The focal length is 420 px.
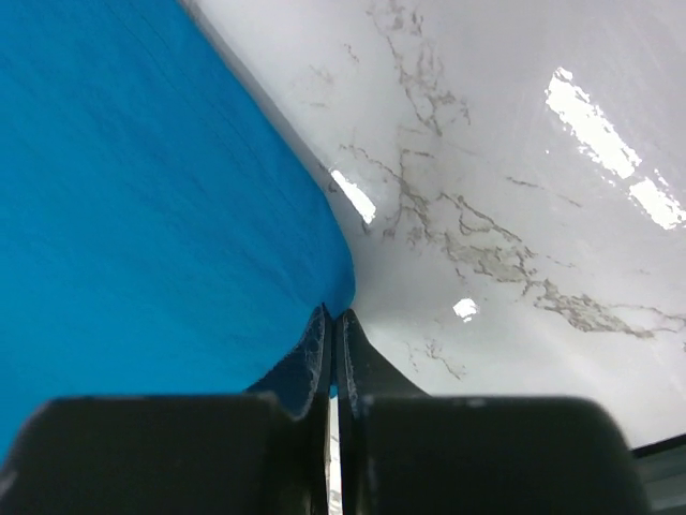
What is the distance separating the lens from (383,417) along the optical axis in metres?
0.033

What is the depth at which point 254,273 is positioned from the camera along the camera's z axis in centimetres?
15.4

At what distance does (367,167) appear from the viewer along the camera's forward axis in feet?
0.415

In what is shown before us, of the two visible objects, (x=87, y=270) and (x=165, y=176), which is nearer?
(x=165, y=176)

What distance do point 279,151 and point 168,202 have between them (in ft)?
0.157

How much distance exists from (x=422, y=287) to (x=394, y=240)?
0.019m

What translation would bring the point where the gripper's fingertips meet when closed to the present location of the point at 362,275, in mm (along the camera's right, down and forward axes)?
(9, -15, -5)

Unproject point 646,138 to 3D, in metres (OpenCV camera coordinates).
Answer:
(0.076, -0.030, 0.103)

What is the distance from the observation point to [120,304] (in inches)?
7.06

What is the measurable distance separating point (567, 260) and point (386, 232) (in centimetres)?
5.4

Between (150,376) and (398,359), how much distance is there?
0.120 metres

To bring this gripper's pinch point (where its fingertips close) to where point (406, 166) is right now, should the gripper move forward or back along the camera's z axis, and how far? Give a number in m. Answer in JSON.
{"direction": "back", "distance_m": 0.026}

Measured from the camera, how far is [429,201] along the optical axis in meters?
0.126

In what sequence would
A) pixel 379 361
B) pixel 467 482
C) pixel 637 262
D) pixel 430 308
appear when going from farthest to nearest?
pixel 430 308, pixel 637 262, pixel 379 361, pixel 467 482

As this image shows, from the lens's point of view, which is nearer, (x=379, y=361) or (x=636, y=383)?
(x=379, y=361)

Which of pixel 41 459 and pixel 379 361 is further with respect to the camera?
pixel 379 361

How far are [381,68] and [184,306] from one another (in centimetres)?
11.8

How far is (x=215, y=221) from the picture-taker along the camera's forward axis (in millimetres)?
148

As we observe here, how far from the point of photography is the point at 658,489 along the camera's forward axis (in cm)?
15.0

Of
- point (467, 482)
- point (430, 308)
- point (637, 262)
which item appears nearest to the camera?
point (467, 482)

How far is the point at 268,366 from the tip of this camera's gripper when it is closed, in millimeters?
46

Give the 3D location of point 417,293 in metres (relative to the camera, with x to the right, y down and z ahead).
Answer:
(0.026, 0.012, 0.142)

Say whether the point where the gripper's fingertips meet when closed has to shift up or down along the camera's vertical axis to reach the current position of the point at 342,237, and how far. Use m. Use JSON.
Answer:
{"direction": "up", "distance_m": 0.028}

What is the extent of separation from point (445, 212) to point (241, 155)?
0.066 m

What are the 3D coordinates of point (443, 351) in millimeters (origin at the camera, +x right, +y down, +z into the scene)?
(36, 33, 149)

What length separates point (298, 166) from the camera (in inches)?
5.17

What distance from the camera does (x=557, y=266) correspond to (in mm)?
124
